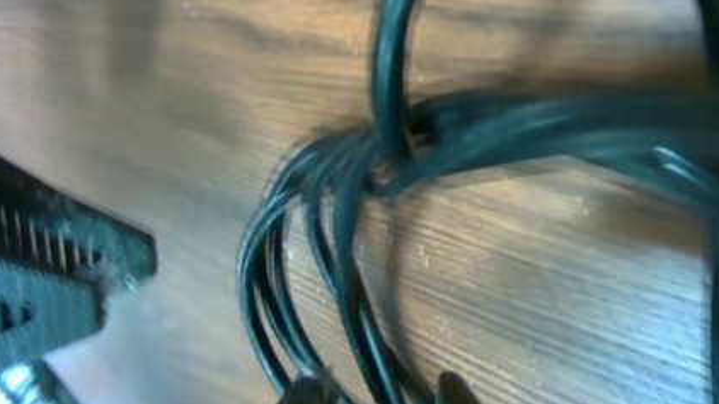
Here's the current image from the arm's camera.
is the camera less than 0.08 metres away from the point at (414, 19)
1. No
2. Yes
1
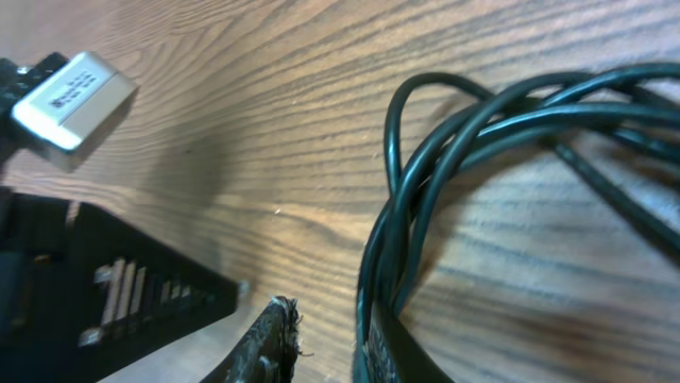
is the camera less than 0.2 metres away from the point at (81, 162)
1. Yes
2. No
1
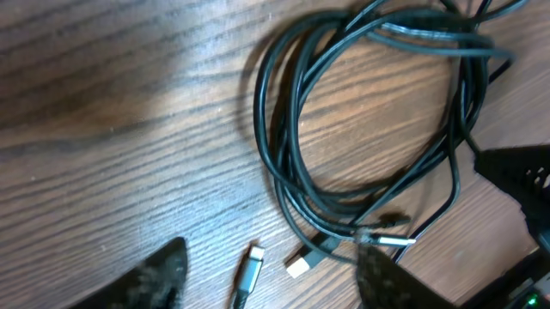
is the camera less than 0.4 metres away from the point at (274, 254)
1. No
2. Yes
2
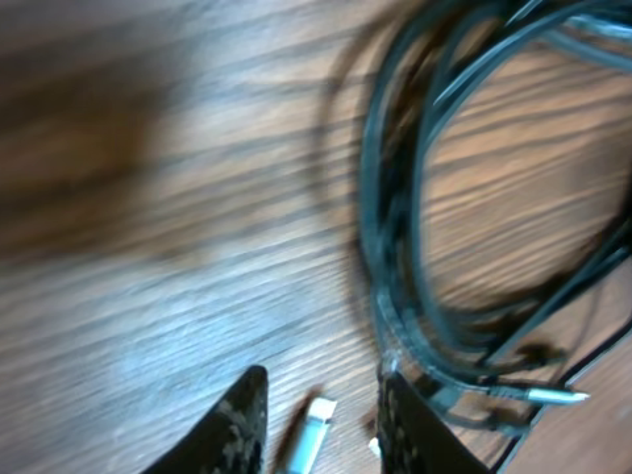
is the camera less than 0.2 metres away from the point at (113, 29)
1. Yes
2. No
1
